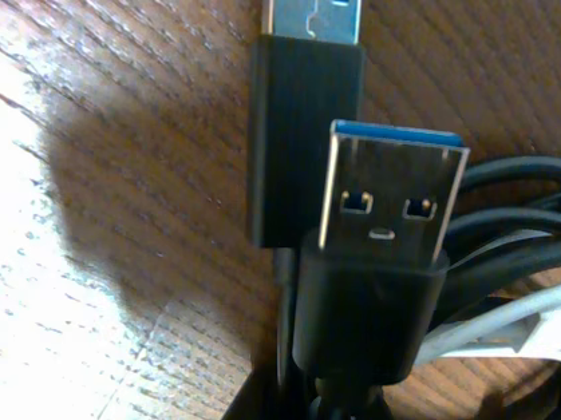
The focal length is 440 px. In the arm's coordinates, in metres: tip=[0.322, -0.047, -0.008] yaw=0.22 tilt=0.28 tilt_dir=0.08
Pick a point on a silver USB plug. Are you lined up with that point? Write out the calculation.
Silver USB plug: at (395, 166)
Spot straight below the gripper: (307, 395)
Gap right in the image: about 0.005 m
Gap up in the image: about 0.058 m
Image right, in the arm's axes = (cos(yaw), sin(yaw)) = (cos(0.22), sin(0.22)) = (0.976, 0.218)
Image up, in the arm's axes = (-sin(yaw), cos(yaw)) = (-0.218, 0.976)
Move = gap right * image right + gap up * image up = 0.005 * (0.976, 0.218) + 0.058 * (-0.218, 0.976) = (-0.008, 0.058) m
Target = tip + move = (0.322, -0.047) + (-0.008, 0.058) = (0.314, 0.011) m
Distance to move = sqrt((-0.008)^2 + 0.058^2) = 0.059 m
Lined up (within 0.02 m)? 0.059 >= 0.02, so no
